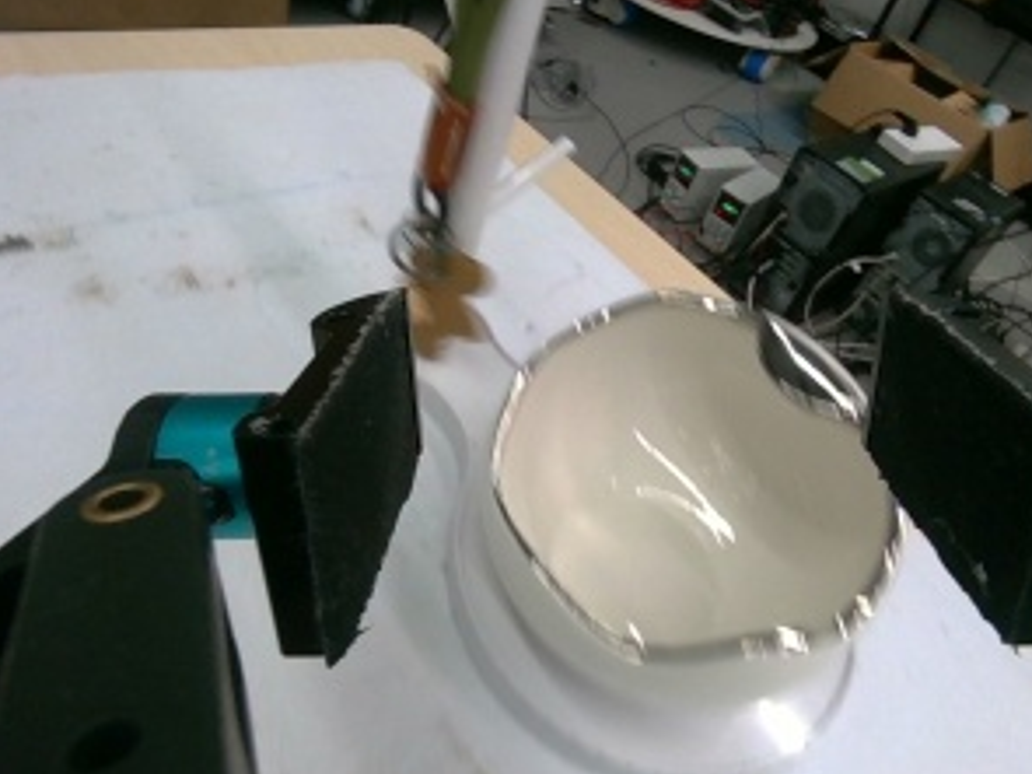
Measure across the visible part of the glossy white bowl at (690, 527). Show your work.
Physical size: about 13.4 cm
Opposite edges: (626, 302), (741, 703)
Size in the image = sqrt((741 - 626)^2 + (703 - 302)^2) = 417 px
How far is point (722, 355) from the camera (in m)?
0.273
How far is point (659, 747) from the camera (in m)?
0.247
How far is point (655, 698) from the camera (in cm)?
22.1
